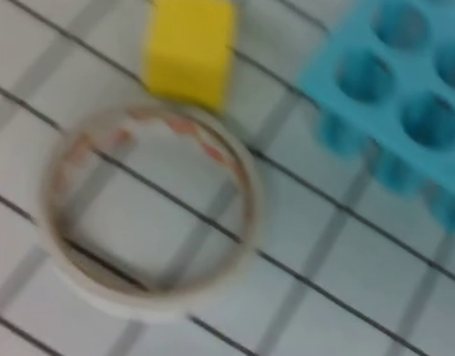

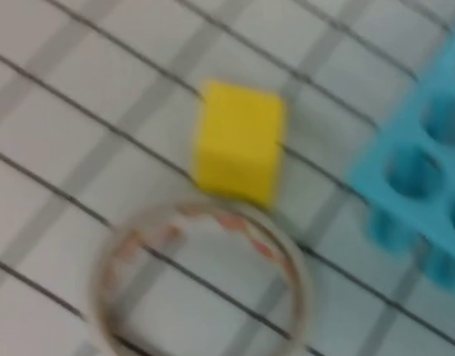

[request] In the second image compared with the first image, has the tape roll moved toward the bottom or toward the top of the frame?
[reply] Toward the bottom.
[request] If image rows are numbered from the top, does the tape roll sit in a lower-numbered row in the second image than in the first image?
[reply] No.
